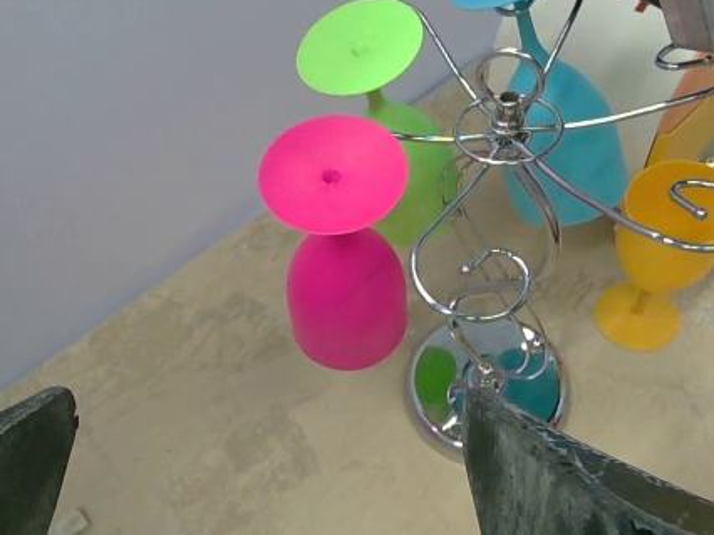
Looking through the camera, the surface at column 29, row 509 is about 0.116 m away.
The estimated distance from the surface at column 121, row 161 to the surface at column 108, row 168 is 0.015 m.
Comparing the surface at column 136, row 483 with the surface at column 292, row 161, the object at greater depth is the surface at column 136, row 483.
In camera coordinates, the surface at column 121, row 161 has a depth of 0.636 m.
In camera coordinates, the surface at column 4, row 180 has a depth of 0.566 m.
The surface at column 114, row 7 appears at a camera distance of 0.551 m.
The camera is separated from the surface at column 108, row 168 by 0.631 m.
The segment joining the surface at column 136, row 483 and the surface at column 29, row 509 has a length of 0.533 m.
